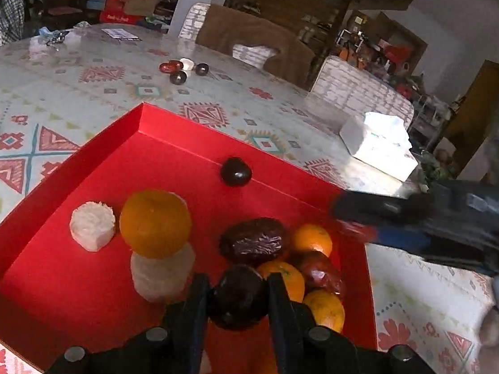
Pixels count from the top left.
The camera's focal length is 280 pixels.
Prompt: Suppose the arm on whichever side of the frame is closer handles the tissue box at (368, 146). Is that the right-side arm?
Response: Yes

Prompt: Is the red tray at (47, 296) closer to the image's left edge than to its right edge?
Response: Yes

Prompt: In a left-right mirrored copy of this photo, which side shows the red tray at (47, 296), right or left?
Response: Right

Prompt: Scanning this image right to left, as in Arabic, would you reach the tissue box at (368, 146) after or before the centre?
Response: Before

